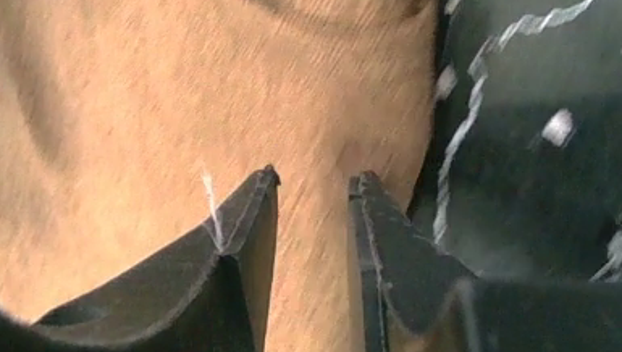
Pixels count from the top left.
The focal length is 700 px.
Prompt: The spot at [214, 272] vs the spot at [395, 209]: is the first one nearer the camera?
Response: Yes

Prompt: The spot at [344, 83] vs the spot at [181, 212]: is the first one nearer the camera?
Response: Yes

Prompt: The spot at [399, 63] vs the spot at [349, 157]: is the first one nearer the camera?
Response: Yes

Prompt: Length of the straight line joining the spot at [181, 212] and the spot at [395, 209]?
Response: Roughly 13.3 cm

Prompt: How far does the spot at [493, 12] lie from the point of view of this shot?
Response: Roughly 13.2 cm

